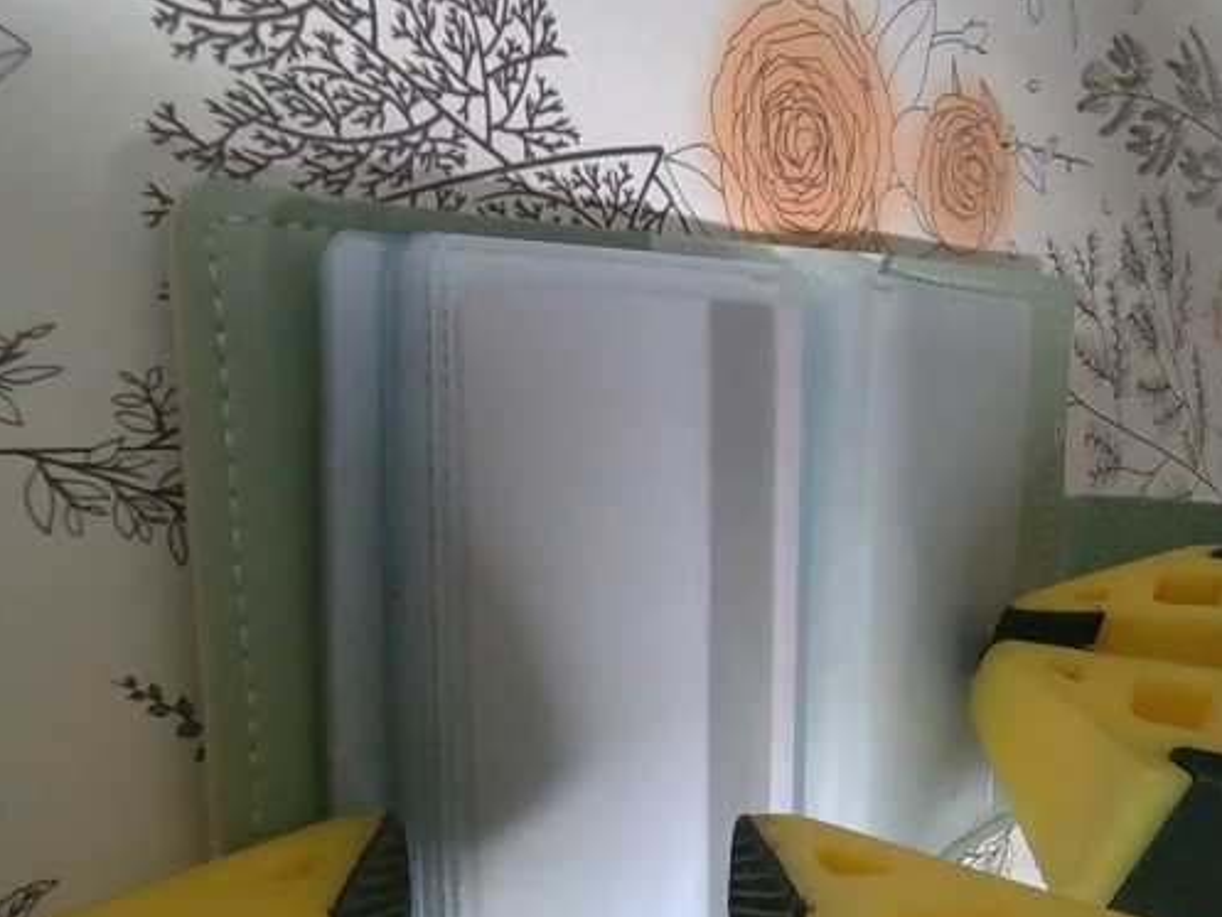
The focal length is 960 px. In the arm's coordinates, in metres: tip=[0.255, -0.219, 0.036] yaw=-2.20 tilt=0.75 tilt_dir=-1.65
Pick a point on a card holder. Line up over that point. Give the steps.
Card holder: at (593, 581)
Going straight down, the gripper lands at: (515, 828)
Offset right in the picture ≈ 0.010 m
Offset up in the picture ≈ 0.026 m
Picture right, in the arm's axes = (cos(yaw), sin(yaw)) = (cos(-2.20), sin(-2.20)) = (-0.589, -0.808)
Picture up, in the arm's axes = (-sin(yaw), cos(yaw)) = (0.808, -0.589)
Move = offset right * picture right + offset up * picture up = 0.010 * (-0.589, -0.808) + 0.026 * (0.808, -0.589) = (0.015, -0.023) m
New position = tip + move = (0.255, -0.219) + (0.015, -0.023) = (0.270, -0.242) m
Length of the move = sqrt(0.015^2 + (-0.023)^2) = 0.027 m
Lined up before the move (within 0.02 m)? 0.027 >= 0.02, so no
